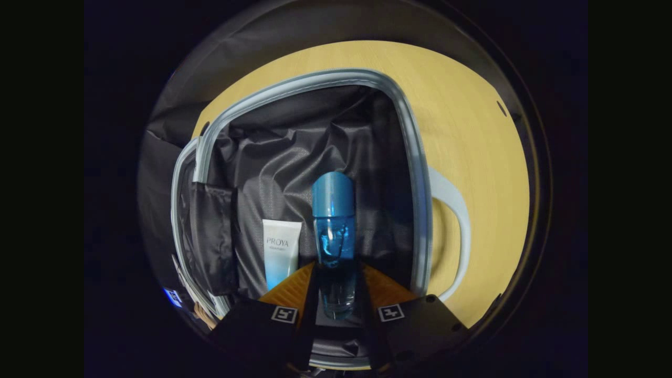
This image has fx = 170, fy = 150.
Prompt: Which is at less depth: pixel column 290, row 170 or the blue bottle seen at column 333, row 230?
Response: The blue bottle seen at column 333, row 230

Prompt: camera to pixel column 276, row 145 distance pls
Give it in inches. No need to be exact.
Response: ~8 in

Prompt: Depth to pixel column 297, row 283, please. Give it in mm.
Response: ~114 mm

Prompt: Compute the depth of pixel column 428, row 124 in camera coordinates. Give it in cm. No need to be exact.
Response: ~20 cm

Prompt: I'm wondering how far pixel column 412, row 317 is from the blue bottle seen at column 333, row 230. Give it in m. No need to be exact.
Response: ~0.09 m

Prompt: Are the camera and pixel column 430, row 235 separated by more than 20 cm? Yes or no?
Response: No

